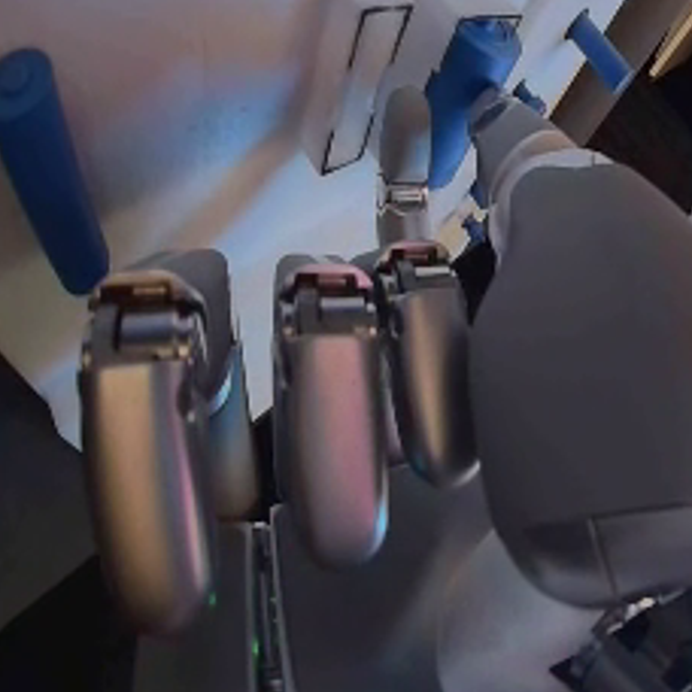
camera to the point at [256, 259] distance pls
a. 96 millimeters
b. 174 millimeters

b.

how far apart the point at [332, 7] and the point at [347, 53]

11 millimeters.

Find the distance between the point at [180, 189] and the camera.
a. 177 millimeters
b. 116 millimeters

b.

